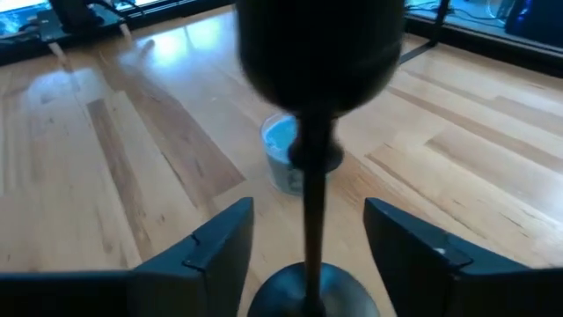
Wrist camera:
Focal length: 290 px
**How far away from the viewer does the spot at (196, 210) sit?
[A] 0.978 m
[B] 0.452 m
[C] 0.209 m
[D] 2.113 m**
[C]

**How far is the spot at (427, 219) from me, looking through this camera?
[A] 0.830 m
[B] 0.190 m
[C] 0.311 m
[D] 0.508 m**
[B]

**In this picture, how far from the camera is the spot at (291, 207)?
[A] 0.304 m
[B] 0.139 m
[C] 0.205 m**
[C]

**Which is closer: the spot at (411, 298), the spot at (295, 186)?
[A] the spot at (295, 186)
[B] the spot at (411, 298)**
[B]

